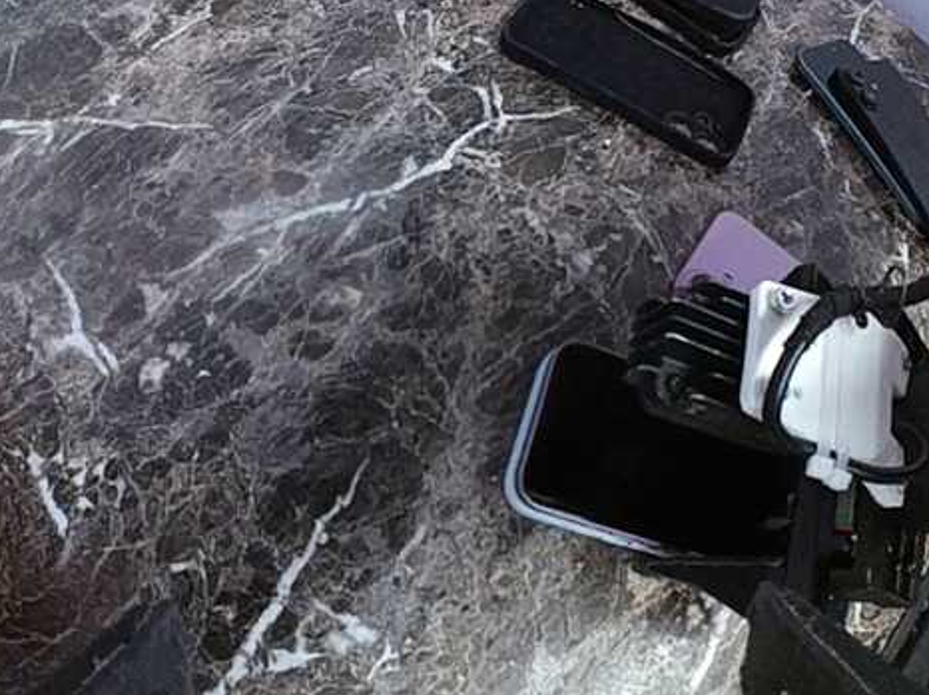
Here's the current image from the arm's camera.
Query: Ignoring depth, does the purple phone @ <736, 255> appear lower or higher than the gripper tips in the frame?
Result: Higher
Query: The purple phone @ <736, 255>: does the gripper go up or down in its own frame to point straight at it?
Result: Down
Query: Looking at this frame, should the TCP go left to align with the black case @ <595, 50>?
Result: No
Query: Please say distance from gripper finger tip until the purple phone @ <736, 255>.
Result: 11.1in
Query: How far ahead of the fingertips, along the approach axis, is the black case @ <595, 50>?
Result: 13.5in
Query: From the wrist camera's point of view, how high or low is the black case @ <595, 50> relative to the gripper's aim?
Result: 2.3in up
